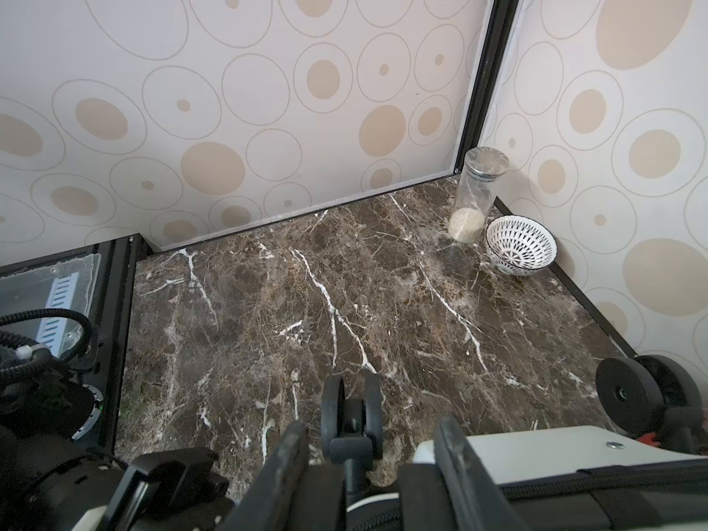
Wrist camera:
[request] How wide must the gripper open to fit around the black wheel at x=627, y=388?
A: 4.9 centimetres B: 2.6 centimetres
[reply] A
